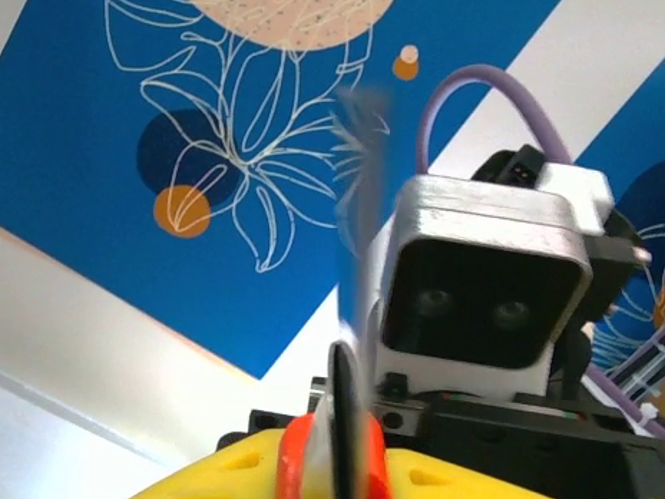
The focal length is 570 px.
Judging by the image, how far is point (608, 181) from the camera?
610mm

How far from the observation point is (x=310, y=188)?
61.0 centimetres

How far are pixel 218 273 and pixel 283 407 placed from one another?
19.7cm

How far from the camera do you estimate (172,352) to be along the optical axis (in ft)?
2.217

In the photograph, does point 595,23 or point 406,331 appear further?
point 595,23

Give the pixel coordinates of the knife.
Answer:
[346,399]

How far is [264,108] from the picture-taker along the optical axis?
0.580 m

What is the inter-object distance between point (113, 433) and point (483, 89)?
0.597 meters

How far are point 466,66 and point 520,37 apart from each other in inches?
2.42

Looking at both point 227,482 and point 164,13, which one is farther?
point 164,13

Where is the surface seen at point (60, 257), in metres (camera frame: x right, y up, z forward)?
(-0.304, -0.009, 0.632)

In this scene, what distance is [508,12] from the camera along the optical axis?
551 millimetres

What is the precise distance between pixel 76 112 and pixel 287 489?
0.593 meters

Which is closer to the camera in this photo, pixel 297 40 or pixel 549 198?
pixel 549 198

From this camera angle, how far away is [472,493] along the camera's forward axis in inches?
2.82

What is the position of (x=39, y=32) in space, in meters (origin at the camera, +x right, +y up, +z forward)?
(-0.285, 0.211, 0.552)

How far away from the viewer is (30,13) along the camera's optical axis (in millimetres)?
546

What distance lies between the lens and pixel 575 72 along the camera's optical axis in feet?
1.875
